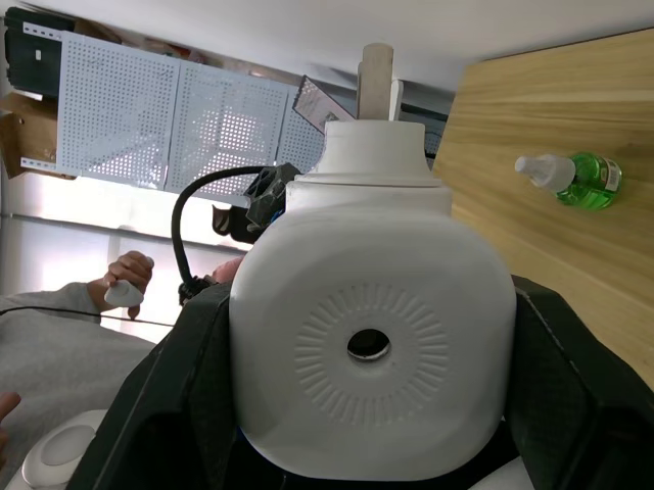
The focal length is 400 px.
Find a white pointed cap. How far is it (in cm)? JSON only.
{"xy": [550, 173], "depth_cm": 31.1}
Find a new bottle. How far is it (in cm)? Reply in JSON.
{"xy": [585, 181], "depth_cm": 30.9}
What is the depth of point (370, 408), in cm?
7.8
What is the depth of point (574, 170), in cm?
31.0
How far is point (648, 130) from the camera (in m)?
0.288
